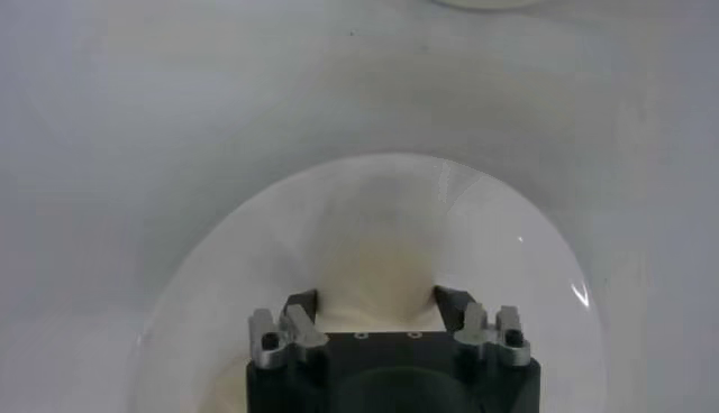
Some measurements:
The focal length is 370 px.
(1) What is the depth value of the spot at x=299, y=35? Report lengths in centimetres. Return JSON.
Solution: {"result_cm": 23.3}
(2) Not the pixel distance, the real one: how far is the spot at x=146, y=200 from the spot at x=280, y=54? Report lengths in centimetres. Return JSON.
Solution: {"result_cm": 11.9}
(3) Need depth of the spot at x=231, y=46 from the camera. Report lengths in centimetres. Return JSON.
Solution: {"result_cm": 22.4}
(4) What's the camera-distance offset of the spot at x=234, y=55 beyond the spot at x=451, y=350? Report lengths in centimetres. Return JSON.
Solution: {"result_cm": 6.9}
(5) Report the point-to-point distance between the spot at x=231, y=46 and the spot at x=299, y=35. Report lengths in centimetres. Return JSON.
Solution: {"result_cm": 4.2}
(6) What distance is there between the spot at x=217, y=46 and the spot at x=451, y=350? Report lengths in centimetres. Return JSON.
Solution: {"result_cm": 21.2}
